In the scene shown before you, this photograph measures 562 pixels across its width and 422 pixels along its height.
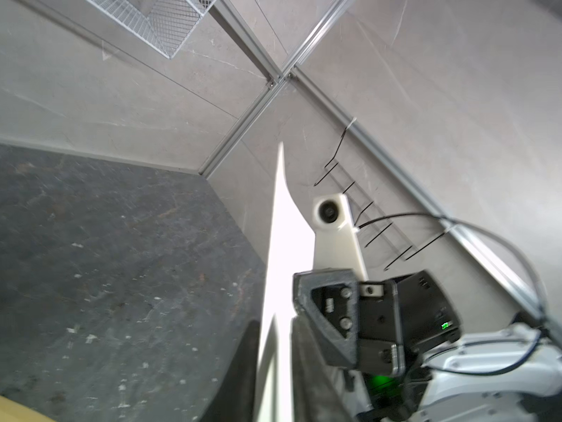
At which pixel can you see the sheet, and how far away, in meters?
(274,329), 0.092 meters

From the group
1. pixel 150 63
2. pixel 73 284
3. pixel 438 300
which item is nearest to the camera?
pixel 438 300

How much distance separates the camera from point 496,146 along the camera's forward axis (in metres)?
0.591

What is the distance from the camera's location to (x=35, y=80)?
378 millimetres

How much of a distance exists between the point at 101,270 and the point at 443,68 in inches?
34.98

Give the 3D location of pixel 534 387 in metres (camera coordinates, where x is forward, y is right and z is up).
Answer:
(0.301, 0.306, -0.199)

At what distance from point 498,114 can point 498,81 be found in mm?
77

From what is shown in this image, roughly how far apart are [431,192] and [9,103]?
913 millimetres

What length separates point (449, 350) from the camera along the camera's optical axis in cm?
30.6

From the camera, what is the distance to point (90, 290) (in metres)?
0.349

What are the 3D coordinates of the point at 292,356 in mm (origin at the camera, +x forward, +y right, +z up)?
(79, 4, -44)

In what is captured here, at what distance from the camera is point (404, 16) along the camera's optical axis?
653 millimetres

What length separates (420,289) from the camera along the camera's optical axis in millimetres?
238

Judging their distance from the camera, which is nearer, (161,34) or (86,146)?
(161,34)

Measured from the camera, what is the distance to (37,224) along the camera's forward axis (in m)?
0.350

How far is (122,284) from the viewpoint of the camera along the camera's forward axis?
390 mm

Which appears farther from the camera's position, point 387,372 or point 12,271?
point 12,271

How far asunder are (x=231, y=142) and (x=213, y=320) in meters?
0.576
